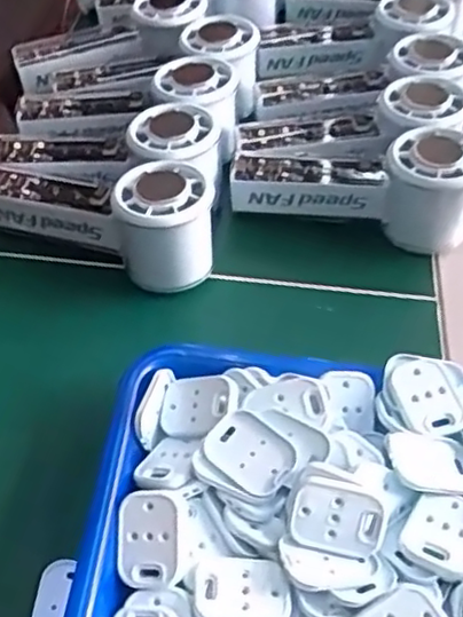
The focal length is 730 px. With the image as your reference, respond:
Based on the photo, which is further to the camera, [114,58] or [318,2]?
[318,2]

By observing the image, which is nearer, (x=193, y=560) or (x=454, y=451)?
(x=193, y=560)

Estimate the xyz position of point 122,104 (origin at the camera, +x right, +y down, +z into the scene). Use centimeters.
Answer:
(-7.6, -14.1, 50.9)

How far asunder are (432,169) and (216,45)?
7.44 inches

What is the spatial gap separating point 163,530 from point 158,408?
0.072 metres

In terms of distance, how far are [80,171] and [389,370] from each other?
0.228m

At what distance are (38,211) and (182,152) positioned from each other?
9.5cm

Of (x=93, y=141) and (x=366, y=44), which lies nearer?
(x=93, y=141)

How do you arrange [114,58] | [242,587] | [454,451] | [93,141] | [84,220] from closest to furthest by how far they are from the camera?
[242,587], [454,451], [84,220], [93,141], [114,58]

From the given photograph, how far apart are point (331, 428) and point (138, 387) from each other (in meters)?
0.093

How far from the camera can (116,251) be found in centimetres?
44.2

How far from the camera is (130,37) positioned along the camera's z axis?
571 mm

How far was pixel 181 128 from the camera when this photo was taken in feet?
1.481

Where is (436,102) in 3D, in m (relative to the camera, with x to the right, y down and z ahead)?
(0.128, -0.129, 0.475)

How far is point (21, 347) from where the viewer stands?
434 millimetres

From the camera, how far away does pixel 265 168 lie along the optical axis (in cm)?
47.0

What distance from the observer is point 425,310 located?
0.448 metres

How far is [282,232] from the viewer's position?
49.1 cm

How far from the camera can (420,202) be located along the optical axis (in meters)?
0.447

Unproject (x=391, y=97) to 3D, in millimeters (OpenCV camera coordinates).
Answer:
(104, -137, 491)

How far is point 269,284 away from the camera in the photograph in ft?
1.498

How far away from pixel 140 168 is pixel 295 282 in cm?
11.6

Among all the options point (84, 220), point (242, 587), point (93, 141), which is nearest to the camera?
point (242, 587)
